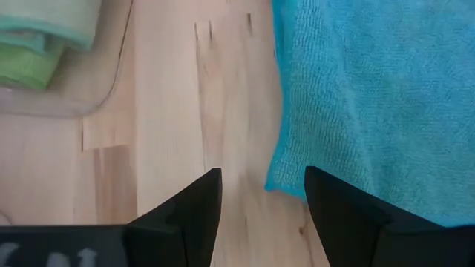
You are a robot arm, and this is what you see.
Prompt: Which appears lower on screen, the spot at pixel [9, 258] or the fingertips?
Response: the spot at pixel [9, 258]

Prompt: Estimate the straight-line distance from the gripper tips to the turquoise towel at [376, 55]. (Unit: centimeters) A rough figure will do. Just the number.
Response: 10

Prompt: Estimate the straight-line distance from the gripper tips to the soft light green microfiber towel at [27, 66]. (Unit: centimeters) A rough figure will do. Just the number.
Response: 16

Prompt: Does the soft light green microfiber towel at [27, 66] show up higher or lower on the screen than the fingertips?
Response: higher

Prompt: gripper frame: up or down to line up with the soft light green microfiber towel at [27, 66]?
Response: up

